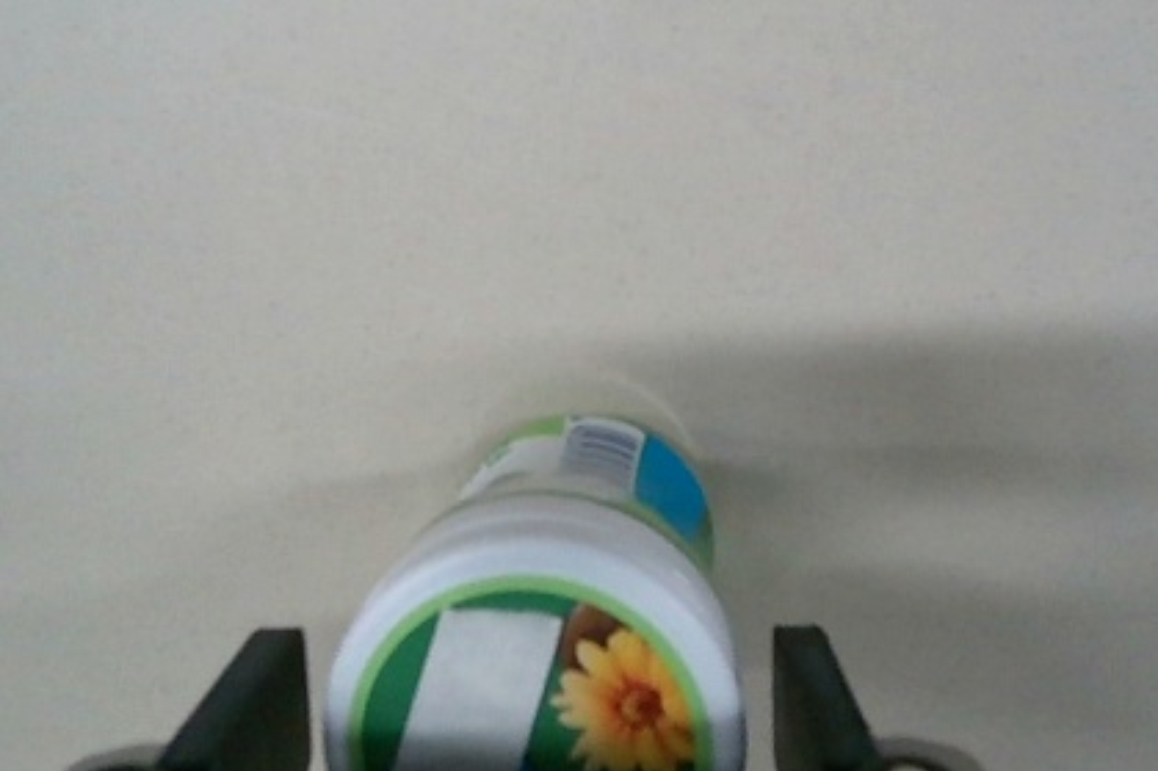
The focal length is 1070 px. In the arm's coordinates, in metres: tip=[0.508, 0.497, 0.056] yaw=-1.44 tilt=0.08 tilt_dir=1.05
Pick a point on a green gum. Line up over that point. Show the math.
Green gum: pixel (545, 722)
Going straight down, the gripper lands at: (543, 657)
Offset right in the picture: about 0.003 m
Offset up in the picture: about 0.000 m
Picture right, in the arm's axes = (cos(yaw), sin(yaw)) = (cos(-1.44), sin(-1.44)) = (0.130, -0.991)
Picture up, in the arm's axes = (-sin(yaw), cos(yaw)) = (0.991, 0.130)
Move = offset right * picture right + offset up * picture up = 0.003 * (0.130, -0.991) + 0.000 * (0.991, 0.130) = (0.000, -0.003) m
Target = tip + move = (0.508, 0.497) + (0.000, -0.003) = (0.508, 0.494) m
Length of the move = sqrt(0.000^2 + (-0.003)^2) = 0.003 m
Lined up before moving (within 0.02 m)? 0.003 < 0.02, so yes
